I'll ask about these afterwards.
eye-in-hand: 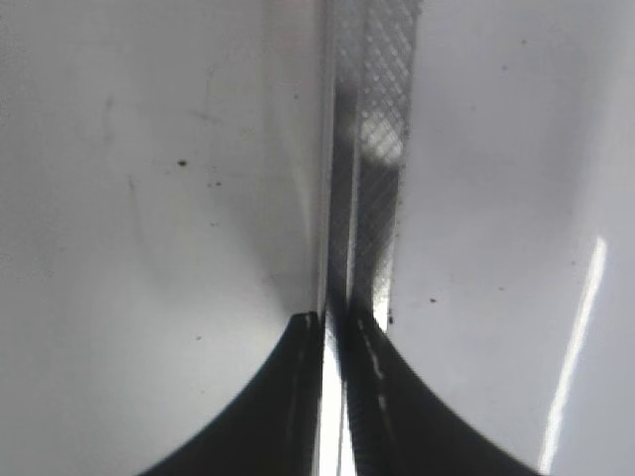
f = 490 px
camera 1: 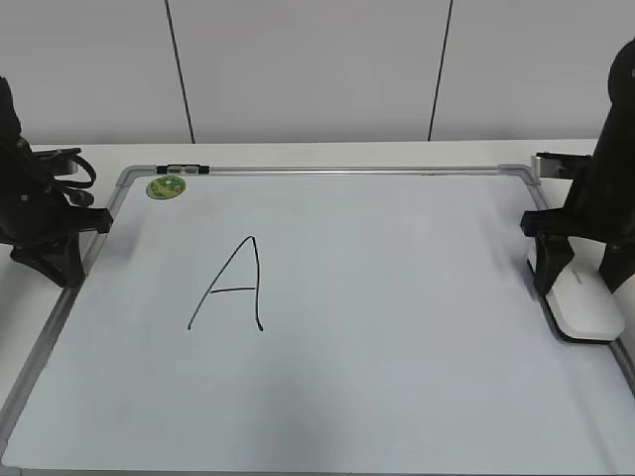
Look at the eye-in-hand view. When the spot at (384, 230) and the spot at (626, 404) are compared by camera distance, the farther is the spot at (626, 404).
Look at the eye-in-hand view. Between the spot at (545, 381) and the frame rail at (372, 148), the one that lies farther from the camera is the spot at (545, 381).
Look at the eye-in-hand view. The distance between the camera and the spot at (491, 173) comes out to 0.107 meters.
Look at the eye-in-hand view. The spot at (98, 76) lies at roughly 0.097 meters from the camera.
